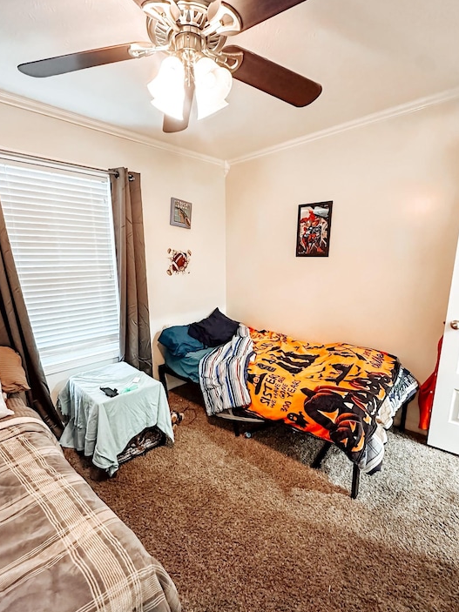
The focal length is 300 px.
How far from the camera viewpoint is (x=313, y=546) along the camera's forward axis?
144 cm

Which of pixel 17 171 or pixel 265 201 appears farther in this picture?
pixel 265 201

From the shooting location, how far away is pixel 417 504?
1.70 metres

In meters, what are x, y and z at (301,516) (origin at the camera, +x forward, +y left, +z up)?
(1.61, -0.40, -1.18)

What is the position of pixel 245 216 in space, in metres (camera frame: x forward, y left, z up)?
(3.31, -0.16, 0.97)

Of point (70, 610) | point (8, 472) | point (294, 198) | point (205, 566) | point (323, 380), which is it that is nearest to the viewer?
point (70, 610)

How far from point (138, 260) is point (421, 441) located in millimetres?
2719

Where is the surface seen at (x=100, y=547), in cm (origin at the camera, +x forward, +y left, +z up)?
(84, 39, -74)

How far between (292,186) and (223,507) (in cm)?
271

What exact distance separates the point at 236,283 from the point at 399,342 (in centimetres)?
176

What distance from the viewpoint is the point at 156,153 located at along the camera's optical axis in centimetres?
281

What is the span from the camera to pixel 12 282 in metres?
1.95

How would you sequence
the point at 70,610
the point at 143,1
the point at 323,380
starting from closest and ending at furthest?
the point at 70,610
the point at 143,1
the point at 323,380

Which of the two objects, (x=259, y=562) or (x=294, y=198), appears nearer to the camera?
(x=259, y=562)

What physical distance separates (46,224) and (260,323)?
2.23 meters

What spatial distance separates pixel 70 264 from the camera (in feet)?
7.71

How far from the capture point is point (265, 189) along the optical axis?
312 centimetres

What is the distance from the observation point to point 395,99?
7.13ft

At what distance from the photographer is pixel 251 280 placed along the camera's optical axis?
3.36 m

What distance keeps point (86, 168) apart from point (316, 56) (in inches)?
69.1

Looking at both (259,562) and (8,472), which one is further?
(259,562)

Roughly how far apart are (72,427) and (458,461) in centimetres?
276

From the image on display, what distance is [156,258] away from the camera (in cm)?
288
